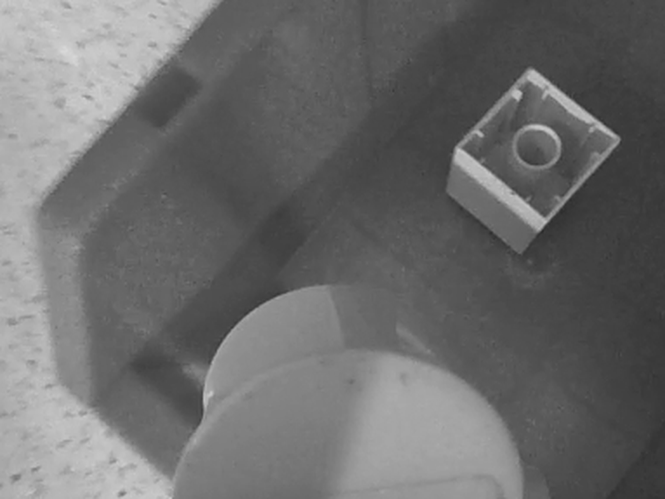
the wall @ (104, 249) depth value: 0.127 metres
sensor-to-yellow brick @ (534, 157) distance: 0.192 metres
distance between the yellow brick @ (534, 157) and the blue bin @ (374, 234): 0.058 metres
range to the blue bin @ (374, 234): 0.225 metres
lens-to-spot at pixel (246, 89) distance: 0.133 metres
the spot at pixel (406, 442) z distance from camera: 0.071 metres
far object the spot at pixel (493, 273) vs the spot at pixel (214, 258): the spot at pixel (493, 273)
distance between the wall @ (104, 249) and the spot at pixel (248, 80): 0.041 metres
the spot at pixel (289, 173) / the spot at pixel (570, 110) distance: 0.079 metres
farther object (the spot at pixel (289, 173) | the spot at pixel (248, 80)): the spot at pixel (289, 173)
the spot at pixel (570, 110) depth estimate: 0.186 metres
